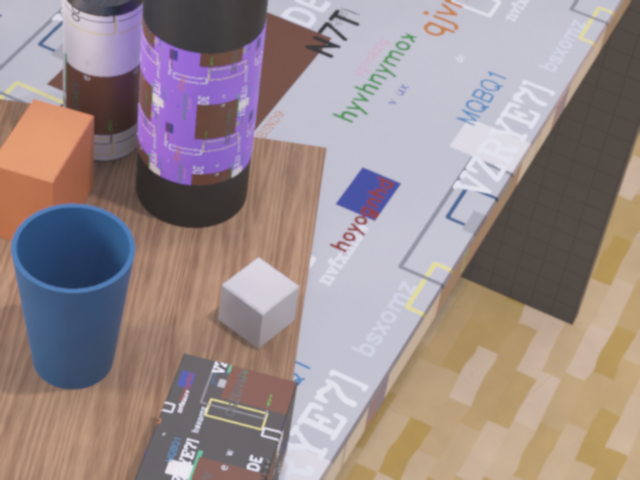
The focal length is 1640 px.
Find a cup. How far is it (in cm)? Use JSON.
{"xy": [73, 317], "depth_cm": 92.4}
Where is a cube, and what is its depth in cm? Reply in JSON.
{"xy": [258, 302], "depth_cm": 100.2}
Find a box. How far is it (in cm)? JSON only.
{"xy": [45, 163], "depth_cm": 102.2}
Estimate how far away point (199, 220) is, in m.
1.08
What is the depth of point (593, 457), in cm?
184.6
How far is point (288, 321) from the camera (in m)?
1.03
